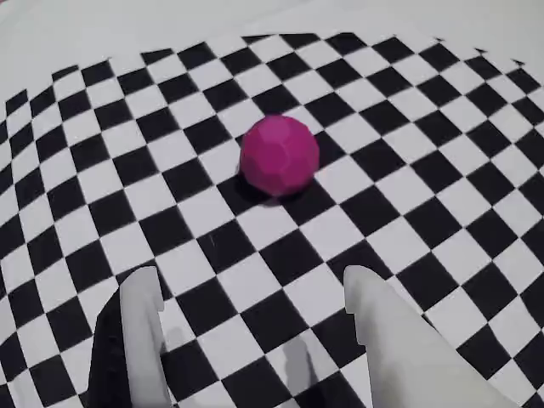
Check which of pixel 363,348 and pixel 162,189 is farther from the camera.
Pixel 162,189 is further away.

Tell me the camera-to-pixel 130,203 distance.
Approximately 202 millimetres.

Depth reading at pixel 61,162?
About 211 millimetres from the camera.

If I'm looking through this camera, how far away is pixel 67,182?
That's 205 millimetres.

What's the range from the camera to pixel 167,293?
Looks like 181 millimetres.

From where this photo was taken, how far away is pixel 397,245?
I'd estimate 192 millimetres.

